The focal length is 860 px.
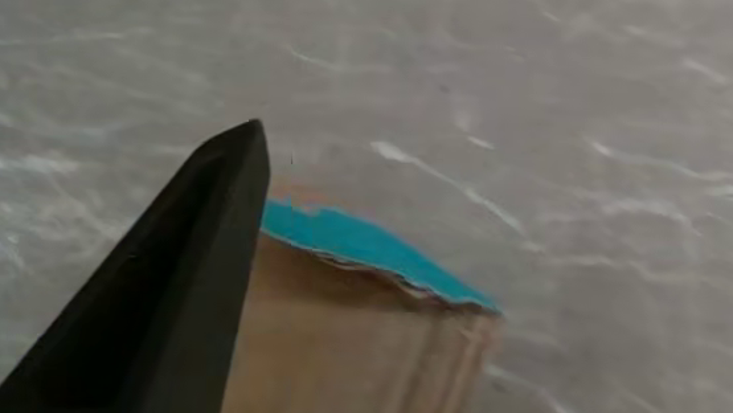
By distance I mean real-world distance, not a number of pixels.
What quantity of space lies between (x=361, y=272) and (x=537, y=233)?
0.04 metres

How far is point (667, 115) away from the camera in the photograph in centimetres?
22.2

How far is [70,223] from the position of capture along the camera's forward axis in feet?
0.67

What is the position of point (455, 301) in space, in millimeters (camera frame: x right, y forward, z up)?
(21, 199, -22)

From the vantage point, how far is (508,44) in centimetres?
23.0

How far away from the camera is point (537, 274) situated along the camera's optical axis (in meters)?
0.21

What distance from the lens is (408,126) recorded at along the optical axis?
0.22 metres

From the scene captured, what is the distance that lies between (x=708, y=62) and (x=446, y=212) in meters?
0.09

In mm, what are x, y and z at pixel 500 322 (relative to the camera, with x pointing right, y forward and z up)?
(32, 201, -27)

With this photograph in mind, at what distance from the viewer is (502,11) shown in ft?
0.77

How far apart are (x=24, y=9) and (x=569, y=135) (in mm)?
143

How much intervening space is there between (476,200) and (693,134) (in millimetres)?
62

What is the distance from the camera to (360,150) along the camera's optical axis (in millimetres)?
217

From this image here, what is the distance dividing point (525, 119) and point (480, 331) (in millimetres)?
58

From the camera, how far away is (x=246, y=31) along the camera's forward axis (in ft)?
0.75

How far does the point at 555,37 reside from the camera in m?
0.23

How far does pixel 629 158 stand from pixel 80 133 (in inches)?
5.37

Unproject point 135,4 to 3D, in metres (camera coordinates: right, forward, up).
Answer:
(-0.059, 0.230, 0.052)
